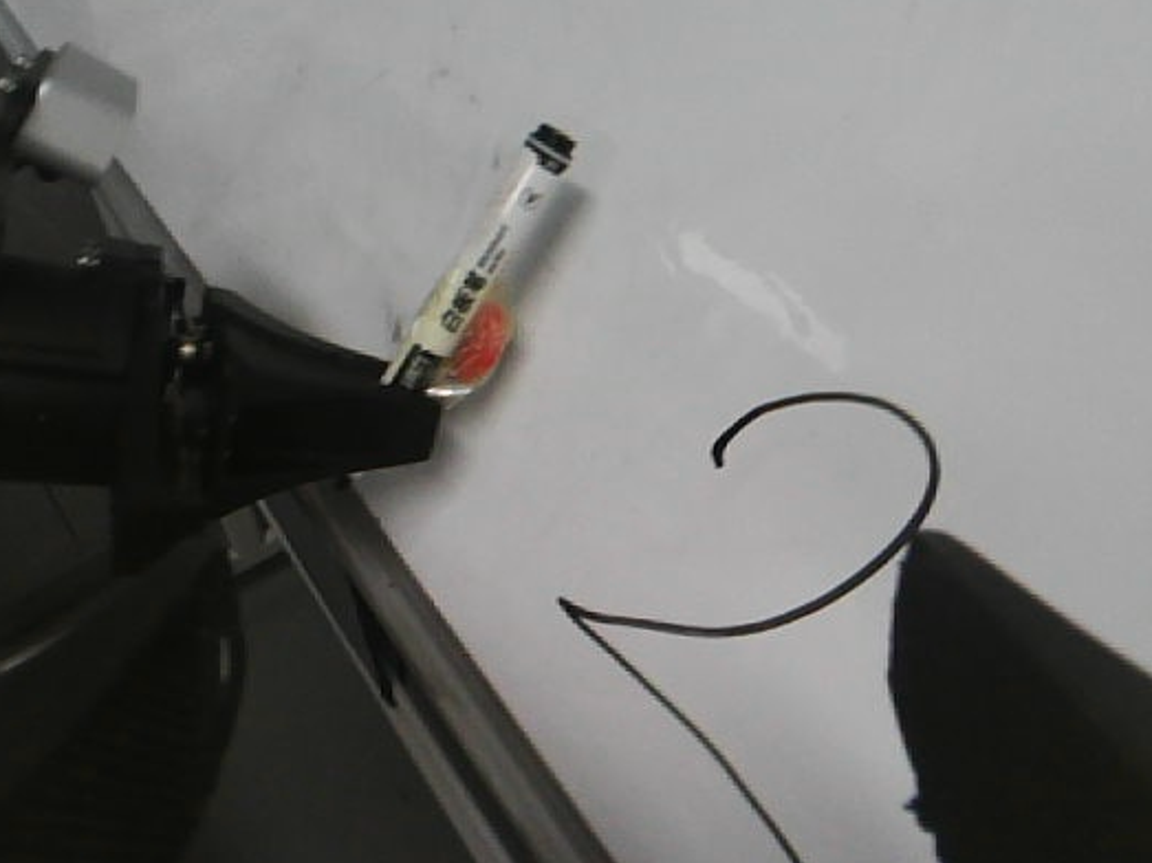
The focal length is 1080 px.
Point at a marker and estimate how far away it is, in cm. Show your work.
Location: (452, 307)
Endpoints: (404, 387), (563, 133)
Apparent size = sqrt((563 - 404)^2 + (387 - 133)^2) = 300 px
Physical size: about 9.7 cm
Distance = focal length * physical size / apparent size = 1080 * 9.7 / 300 = 34.9 cm
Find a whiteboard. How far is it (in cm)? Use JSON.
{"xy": [913, 89], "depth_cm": 29.4}
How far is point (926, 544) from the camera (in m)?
0.11
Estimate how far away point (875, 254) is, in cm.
28.9
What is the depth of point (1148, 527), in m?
0.23
